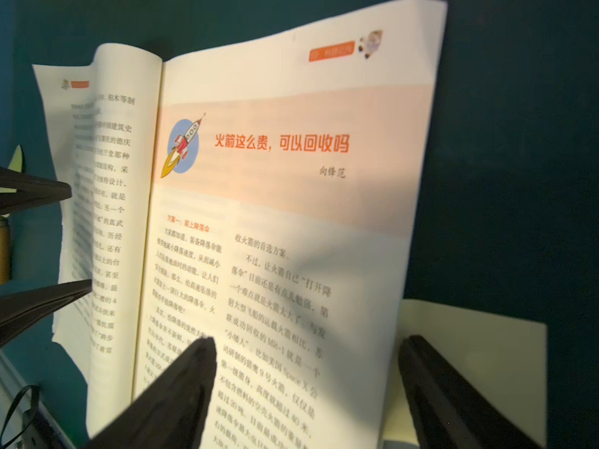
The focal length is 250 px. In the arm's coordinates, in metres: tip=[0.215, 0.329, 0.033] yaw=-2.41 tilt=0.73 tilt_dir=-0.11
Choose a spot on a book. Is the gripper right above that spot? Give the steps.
Book: pixel (239, 159)
Where the gripper would land: (326, 340)
Gap right in the image: about -0.050 m
Gap up in the image: about 0.081 m
Image right, in the arm's axes = (cos(yaw), sin(yaw)) = (cos(-2.41), sin(-2.41)) = (-0.744, -0.668)
Image up, in the arm's axes = (-sin(yaw), cos(yaw)) = (0.668, -0.744)
Move = gap right * image right + gap up * image up = -0.050 * (-0.744, -0.668) + 0.081 * (0.668, -0.744) = (0.091, -0.027) m
Goal = tip + move = (0.215, 0.329) + (0.091, -0.027) = (0.306, 0.302) m
Distance to move = sqrt(0.091^2 + (-0.027)^2) = 0.095 m
Lined up (within 0.02 m)? 0.095 >= 0.02, so no
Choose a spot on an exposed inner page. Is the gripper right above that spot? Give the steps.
Exposed inner page: pixel (99, 98)
Where the gripper would land: (326, 340)
Gap right in the image: about -0.145 m
Gap up in the image: about 0.123 m
Image right, in the arm's axes = (cos(yaw), sin(yaw)) = (cos(-2.41), sin(-2.41)) = (-0.744, -0.668)
Image up, in the arm's axes = (-sin(yaw), cos(yaw)) = (0.668, -0.744)
Move = gap right * image right + gap up * image up = -0.145 * (-0.744, -0.668) + 0.123 * (0.668, -0.744) = (0.190, 0.005) m
Goal = tip + move = (0.215, 0.329) + (0.190, 0.005) = (0.405, 0.334) m
Distance to move = sqrt(0.190^2 + 0.005^2) = 0.190 m
Lined up (within 0.02 m)? 0.190 >= 0.02, so no
